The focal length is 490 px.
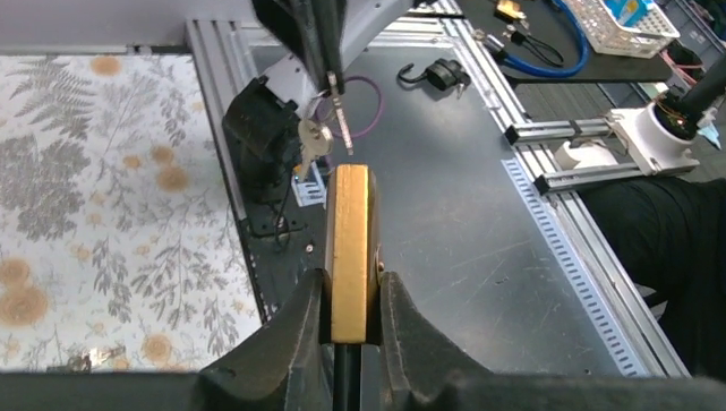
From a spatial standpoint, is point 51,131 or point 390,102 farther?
point 390,102

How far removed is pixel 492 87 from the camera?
96.3cm

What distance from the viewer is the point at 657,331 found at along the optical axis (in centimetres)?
75.3

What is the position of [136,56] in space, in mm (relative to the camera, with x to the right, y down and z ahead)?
(-337, -222, 723)

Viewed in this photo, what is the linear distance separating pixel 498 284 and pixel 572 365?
0.479 feet

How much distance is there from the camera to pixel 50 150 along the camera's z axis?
1.956 ft

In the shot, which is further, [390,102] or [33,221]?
[390,102]

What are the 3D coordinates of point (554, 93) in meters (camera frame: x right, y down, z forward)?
(0.417, -0.244, 1.065)

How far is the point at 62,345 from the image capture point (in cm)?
48.5

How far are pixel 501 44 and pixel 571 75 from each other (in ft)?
0.63

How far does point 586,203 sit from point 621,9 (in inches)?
29.69

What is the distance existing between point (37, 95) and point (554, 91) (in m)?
0.96

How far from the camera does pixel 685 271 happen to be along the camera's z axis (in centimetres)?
88.3

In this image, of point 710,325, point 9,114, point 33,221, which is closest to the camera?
point 33,221

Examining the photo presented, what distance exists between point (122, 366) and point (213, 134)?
1.090 feet

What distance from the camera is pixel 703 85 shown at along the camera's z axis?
2.927 ft

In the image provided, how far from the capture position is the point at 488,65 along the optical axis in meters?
1.00

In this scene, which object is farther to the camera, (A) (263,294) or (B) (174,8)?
(B) (174,8)

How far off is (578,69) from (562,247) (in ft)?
1.74

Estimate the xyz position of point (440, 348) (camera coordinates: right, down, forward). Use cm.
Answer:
(1.4, 2.5, 8.6)

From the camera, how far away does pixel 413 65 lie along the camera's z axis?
0.92 metres

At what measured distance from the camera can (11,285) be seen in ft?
1.64

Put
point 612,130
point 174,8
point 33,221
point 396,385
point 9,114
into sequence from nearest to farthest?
point 396,385 → point 33,221 → point 9,114 → point 174,8 → point 612,130
